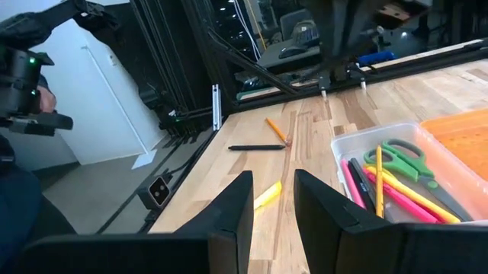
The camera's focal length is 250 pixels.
L/R of the scissors at (400,163) w.r.t. gripper: Right
the yellow pencil at (380,205) horizontal side vs hand: Right
forward reach from the fingertips to the scissors at (400,163): 21.7 cm
the pink marker at (345,164) lateral position vs fingertips: Right 14.1 cm
fingertip approach distance the yellow marker at (273,191): 24.2 cm
Fingers up or down in cam image for the yellow pencil at (380,205): Down
